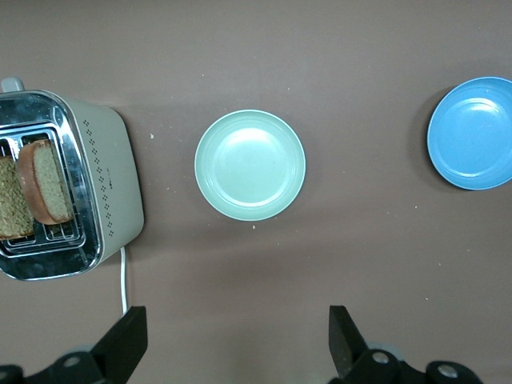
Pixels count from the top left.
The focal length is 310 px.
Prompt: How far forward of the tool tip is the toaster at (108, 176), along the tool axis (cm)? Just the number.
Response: 29.8

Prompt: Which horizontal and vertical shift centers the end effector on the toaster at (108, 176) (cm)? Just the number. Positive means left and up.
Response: [21.2, 6.4]

